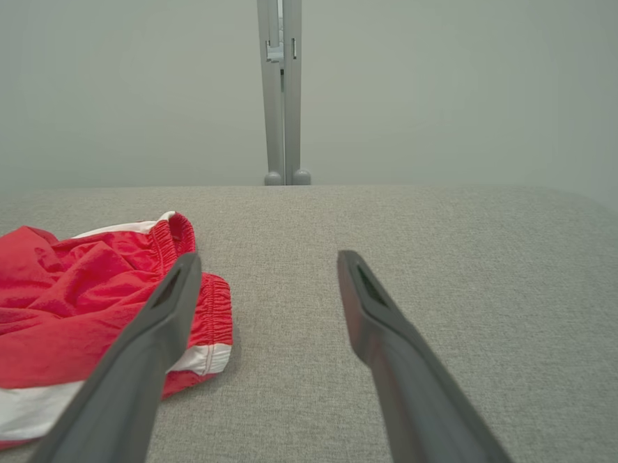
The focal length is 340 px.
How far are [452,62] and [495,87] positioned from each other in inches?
3.69

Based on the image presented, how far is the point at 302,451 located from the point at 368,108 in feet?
1.995

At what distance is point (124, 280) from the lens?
9.21 inches

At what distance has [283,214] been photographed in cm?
37.4

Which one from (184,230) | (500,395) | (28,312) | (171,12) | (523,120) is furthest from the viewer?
(523,120)

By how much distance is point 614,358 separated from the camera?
0.804ft

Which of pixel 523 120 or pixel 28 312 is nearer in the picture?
pixel 28 312

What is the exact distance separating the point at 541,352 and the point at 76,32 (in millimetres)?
780

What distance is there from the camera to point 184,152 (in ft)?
2.282

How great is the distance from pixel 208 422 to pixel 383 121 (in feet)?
2.034

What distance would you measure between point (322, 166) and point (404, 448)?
690mm

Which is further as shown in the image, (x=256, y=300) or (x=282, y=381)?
(x=256, y=300)

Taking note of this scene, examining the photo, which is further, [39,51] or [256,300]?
[39,51]

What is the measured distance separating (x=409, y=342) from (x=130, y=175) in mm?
777

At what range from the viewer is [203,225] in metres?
0.348

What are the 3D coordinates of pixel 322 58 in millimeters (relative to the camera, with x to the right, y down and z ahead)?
(23, -305, 616)

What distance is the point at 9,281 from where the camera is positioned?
0.212m

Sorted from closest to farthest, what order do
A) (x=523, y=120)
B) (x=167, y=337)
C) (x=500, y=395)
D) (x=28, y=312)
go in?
(x=167, y=337)
(x=28, y=312)
(x=500, y=395)
(x=523, y=120)

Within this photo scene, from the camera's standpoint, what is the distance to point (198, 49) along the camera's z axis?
590 mm

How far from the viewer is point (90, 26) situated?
0.552 meters

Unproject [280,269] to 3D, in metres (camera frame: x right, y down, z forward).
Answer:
(-0.025, 0.033, 0.294)

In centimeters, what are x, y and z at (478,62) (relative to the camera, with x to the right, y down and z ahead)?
(28.6, -28.9, 62.8)

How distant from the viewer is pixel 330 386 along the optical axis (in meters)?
0.215
